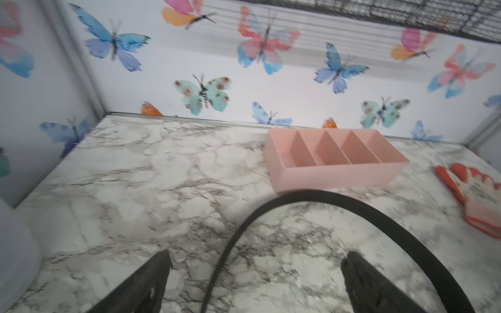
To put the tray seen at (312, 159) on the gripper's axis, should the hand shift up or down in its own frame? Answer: It's down.
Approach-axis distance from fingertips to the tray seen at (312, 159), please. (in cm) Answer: The tray seen at (312, 159) is 24.0 cm ahead.
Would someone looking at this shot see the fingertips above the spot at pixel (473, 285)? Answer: Yes.
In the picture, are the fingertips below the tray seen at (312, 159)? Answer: Yes.
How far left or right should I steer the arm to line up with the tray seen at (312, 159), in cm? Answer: From here, 11.5 cm right.
